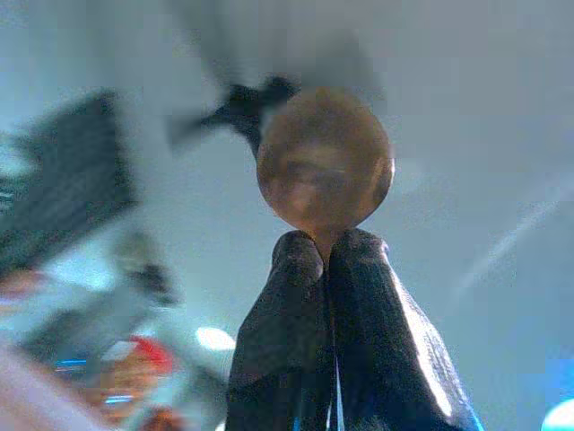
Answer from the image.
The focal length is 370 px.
**Question:** Depth of the coppery spoon @ 326,171 from the viewer in centimeters? Just the number.
**Answer:** 10.0

**Question:** How much distance separates the camera from the spot at 312,127 in centimeters? Just the number.
**Answer:** 9.8

**Question:** In this photo, does the spot at 330,268 lie less than 4 centimetres from the point the shot was taken from? (Y/N)
**Answer:** N

**Question:** Could you tell me how far apart the spot at 358,142 and the coppery spoon @ 326,171 really are in centimeters? Just the number.
**Answer:** 1.2

